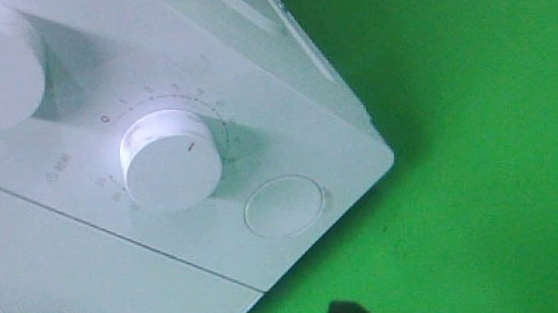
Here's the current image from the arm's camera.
Measured across, the round button comes to 34mm.
Judging by eye, the round button is 266mm from the camera.
